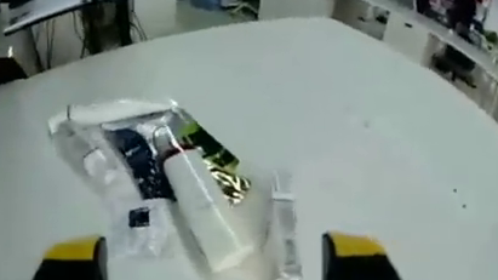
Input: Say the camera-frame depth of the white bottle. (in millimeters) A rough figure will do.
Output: 186 mm.
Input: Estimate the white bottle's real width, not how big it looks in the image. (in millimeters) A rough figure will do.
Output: 40 mm.
